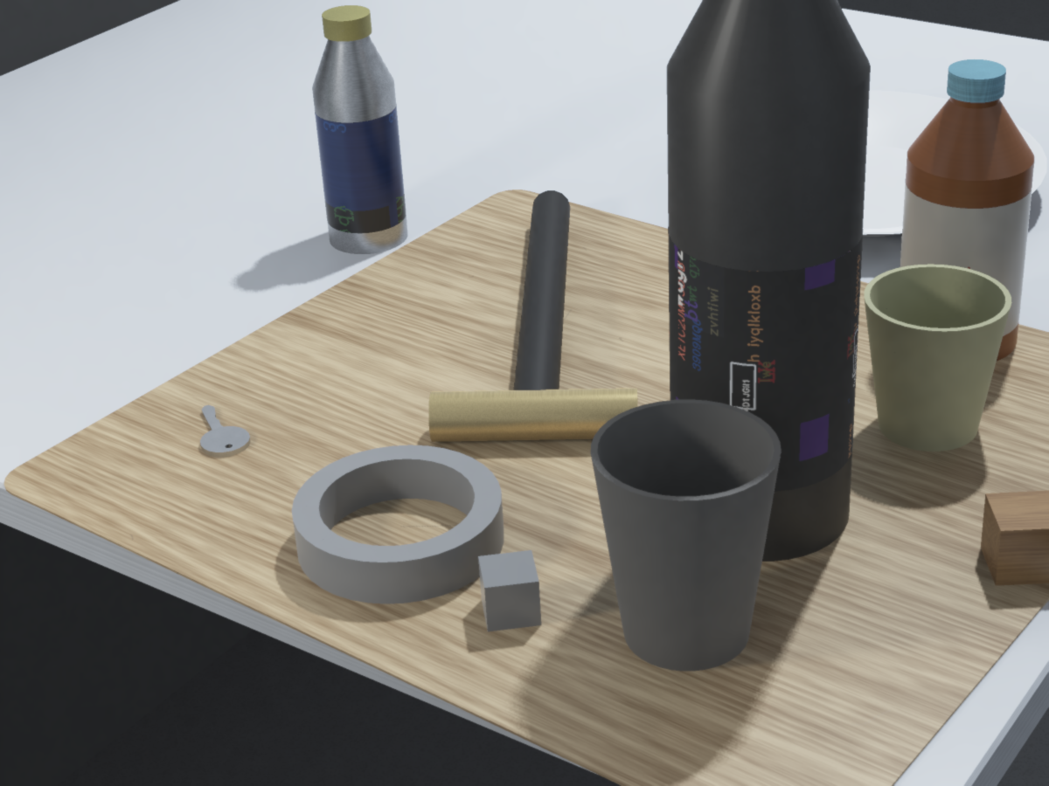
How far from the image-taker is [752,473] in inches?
32.13

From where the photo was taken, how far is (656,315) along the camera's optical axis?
1104mm

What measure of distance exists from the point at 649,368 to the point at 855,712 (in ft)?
1.015

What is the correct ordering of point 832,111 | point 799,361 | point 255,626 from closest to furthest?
1. point 832,111
2. point 799,361
3. point 255,626

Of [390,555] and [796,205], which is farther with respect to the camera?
[390,555]

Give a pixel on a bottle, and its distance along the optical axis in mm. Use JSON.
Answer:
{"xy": [358, 137], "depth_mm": 1157}

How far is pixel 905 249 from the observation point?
1.029 metres

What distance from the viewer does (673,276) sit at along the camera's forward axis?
0.843 metres

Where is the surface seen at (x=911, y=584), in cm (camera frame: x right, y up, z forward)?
(18.0, -8.9, 86.3)

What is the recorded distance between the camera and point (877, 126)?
131.3cm

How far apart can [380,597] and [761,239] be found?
24.5 centimetres

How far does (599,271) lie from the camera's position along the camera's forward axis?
1158 millimetres

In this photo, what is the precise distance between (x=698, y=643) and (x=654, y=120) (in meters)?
0.643

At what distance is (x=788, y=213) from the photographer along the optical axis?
0.792 meters

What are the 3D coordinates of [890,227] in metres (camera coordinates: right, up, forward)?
(0.234, 0.106, 1.185)

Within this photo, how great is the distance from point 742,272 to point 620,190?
46.5 centimetres

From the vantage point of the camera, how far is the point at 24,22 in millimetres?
1527

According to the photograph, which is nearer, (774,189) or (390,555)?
(774,189)
